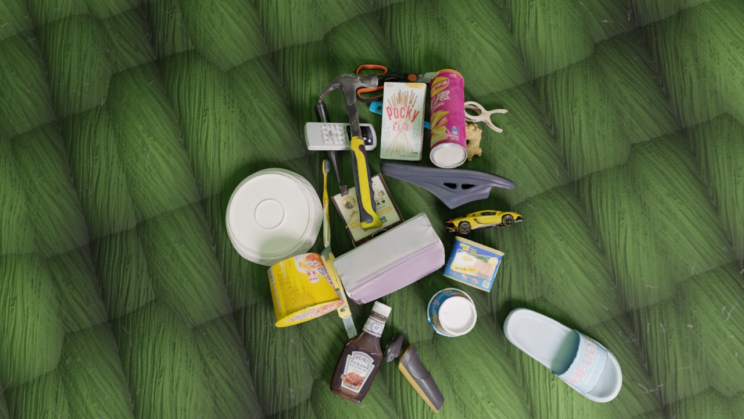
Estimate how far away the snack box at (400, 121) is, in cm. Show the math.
Opposite edges: (405, 82), (400, 160)
Physical span parallel to the image plane ≈ 15.9 cm
Span in pixels = sqrt((405 - 400)^2 + (160 - 82)^2) = 78 px
Focal length ≈ 530 px
Distance = focal length * physical span / span in pixels = 530 * 15.9 / 78 = 108.0 cm
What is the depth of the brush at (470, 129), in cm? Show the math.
Opposite edges: (373, 101), (480, 156)
Physical span parallel to the image plane ≈ 25.2 cm
Span in pixels = sqrt((480 - 373)^2 + (156 - 101)^2) = 120 px
Distance = focal length * physical span / span in pixels = 530 * 25.2 / 120 = 111.3 cm
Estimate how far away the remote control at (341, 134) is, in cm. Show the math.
Opposite edges: (304, 136), (376, 136)
Physical span parallel to the image plane ≈ 14.8 cm
Span in pixels = 376 - 304 = 72 px
Distance = focal length * physical span / span in pixels = 530 * 14.8 / 72 = 108.9 cm
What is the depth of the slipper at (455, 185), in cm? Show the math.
Opposite edges: (381, 171), (515, 185)
Physical span parallel to the image plane ≈ 27.0 cm
Span in pixels = sqrt((515 - 381)^2 + (185 - 171)^2) = 135 px
Distance = focal length * physical span / span in pixels = 530 * 27.0 / 135 = 106.0 cm
